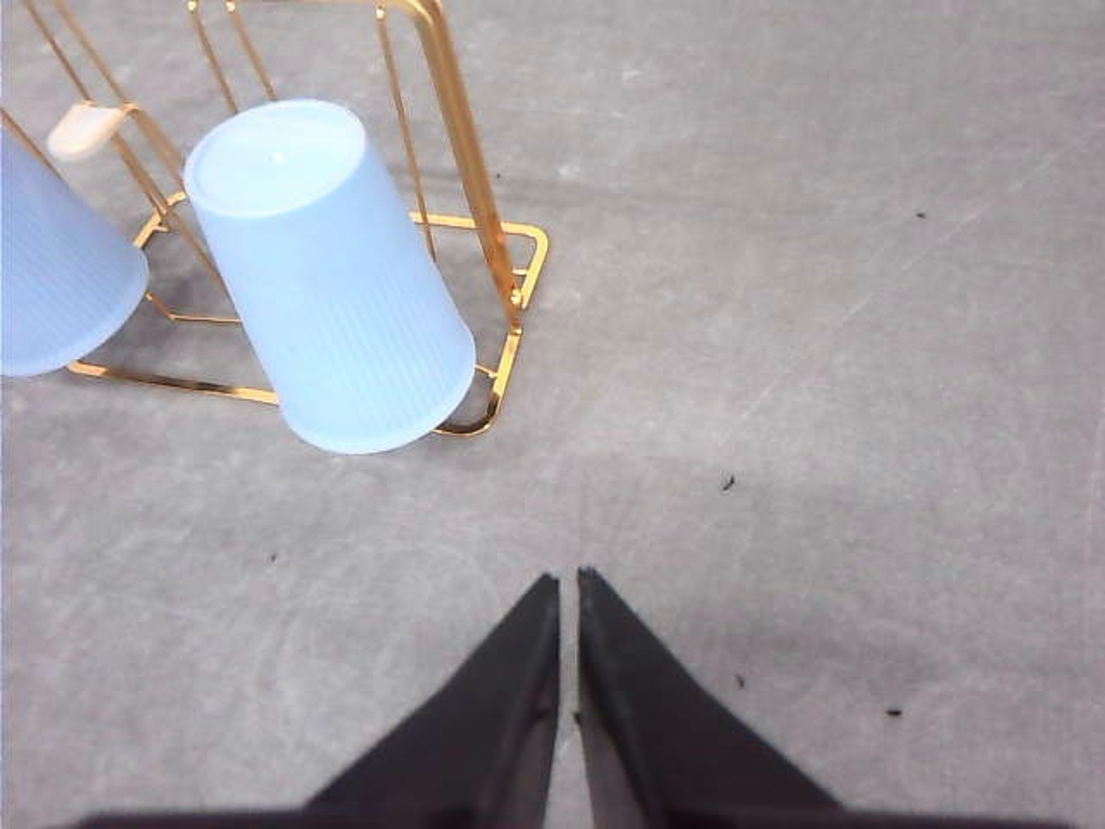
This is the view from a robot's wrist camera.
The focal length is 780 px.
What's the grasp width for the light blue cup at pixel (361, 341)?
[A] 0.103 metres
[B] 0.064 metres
[B]
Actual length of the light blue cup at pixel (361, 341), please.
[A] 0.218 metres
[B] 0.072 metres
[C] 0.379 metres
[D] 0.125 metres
[D]
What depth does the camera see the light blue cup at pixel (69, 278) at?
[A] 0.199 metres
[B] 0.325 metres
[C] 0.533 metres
[B]
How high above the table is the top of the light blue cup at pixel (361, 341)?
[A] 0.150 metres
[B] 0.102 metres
[A]
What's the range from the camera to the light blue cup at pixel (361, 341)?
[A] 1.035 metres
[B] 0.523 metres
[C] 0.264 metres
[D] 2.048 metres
[C]
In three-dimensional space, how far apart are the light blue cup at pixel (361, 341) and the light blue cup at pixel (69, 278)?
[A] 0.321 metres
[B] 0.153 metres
[B]
